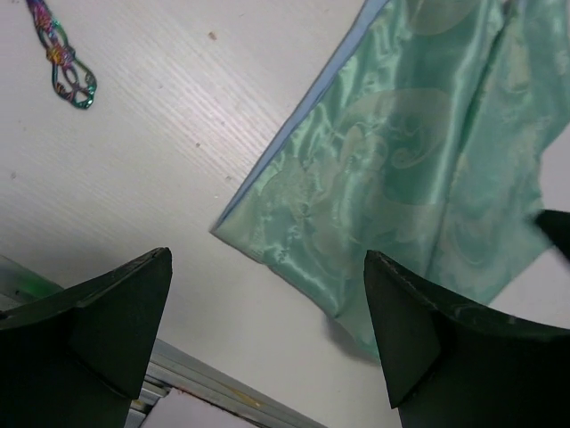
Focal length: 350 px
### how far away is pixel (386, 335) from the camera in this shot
Around 0.12m

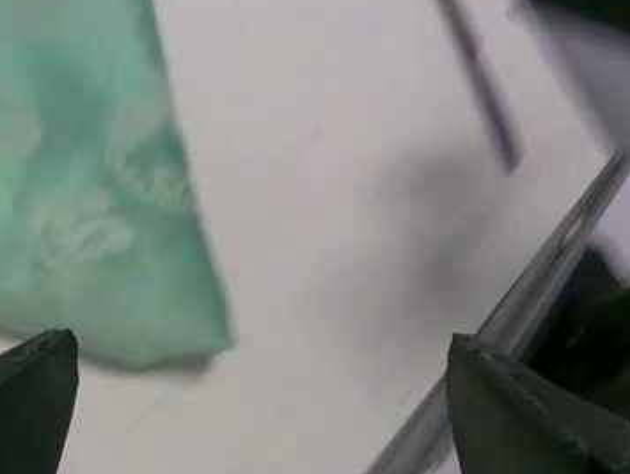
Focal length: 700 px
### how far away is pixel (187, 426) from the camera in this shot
Around 0.29m

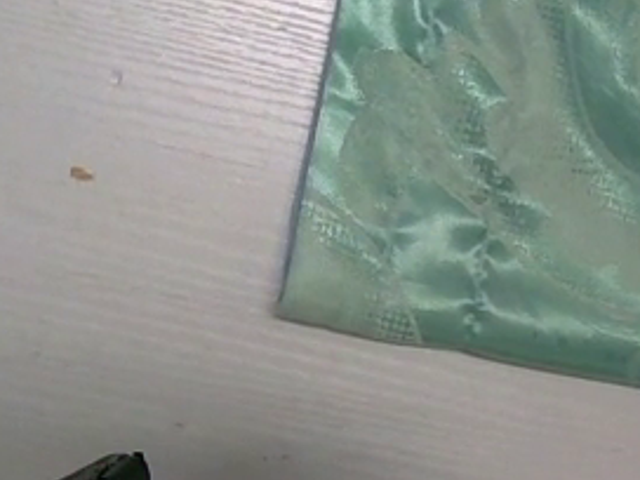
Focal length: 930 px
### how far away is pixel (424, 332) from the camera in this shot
Around 0.29m

